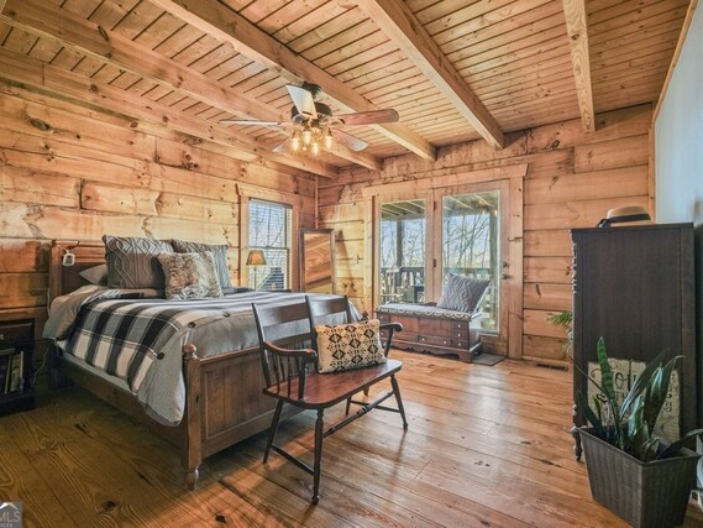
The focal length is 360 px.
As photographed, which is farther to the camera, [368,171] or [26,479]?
[368,171]

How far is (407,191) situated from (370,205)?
0.61 m

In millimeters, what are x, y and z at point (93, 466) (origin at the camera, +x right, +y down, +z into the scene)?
(-1410, 1104, 1918)

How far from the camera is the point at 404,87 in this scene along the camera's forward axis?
3161mm

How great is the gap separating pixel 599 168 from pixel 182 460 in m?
4.43

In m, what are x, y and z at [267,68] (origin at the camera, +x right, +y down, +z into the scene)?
(-0.66, -1.54, 2.82)

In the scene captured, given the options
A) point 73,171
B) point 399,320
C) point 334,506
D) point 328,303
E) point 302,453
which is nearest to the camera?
point 334,506

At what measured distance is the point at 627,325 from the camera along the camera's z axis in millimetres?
1987

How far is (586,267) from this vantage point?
2.09 m

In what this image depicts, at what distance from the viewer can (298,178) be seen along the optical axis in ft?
18.3

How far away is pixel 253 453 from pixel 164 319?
943 millimetres

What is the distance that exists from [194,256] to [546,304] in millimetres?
3705

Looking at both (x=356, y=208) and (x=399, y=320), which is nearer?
(x=399, y=320)

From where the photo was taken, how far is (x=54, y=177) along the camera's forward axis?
10.2ft

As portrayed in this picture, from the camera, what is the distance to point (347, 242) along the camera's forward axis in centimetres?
565

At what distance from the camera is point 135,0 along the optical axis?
207 cm

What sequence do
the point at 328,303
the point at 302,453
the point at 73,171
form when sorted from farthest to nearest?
the point at 73,171
the point at 328,303
the point at 302,453

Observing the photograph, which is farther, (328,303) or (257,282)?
(257,282)

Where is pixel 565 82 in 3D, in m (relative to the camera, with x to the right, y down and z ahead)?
(1.81, -1.54, 3.14)

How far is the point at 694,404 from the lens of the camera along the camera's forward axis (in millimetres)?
1763

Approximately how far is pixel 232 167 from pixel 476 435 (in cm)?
398

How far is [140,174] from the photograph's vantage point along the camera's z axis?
3.68 m

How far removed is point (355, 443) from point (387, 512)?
2.05 feet
